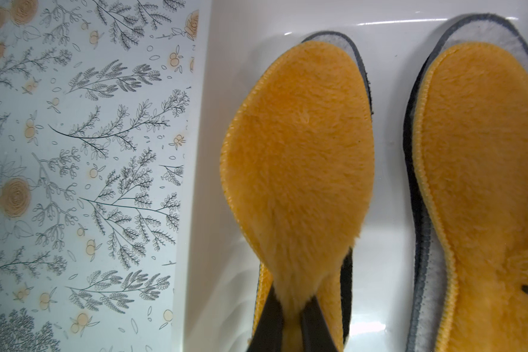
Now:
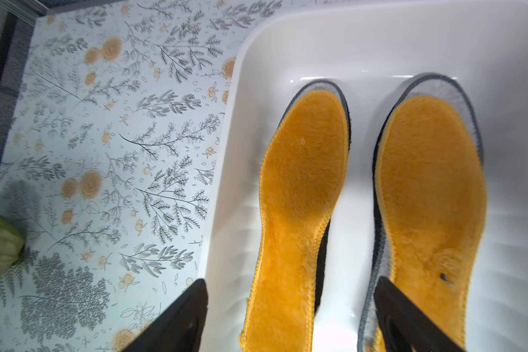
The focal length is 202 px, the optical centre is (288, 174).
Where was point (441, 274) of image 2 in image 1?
[523, 286]
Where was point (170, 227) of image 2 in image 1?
[134, 246]
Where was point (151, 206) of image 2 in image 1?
[105, 220]
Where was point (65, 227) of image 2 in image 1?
out of view
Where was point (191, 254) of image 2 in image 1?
[167, 279]
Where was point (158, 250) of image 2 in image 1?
[121, 278]
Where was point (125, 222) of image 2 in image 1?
[71, 244]
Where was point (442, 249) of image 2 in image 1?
[519, 250]
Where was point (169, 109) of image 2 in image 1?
[116, 86]
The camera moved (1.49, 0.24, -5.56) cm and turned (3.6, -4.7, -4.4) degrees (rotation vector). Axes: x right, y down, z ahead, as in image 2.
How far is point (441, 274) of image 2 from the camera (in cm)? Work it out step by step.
Match in image 1: (523, 286)
Lens distortion: small, but non-square pixels can throw off triangulation
Estimated depth ≈ 14.7 cm
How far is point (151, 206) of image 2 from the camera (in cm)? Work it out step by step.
Match in image 1: (105, 220)
Lens distortion: small
Without the rotation = (105, 220) rotated by (-3.6, 4.7, 4.4) degrees = (128, 217)
Disparity in x = 128 - 151 = -23 px
Pixels from centre = 128 - 288 = -160 px
Depth = (focal length · move right - pixels from centre · move ahead) / disparity = (202 · 1.49 - (-160) · (-5.56)) / (-23) = (300.98 - 889.6) / (-23) = -588.62 / (-23) = 25.6 cm
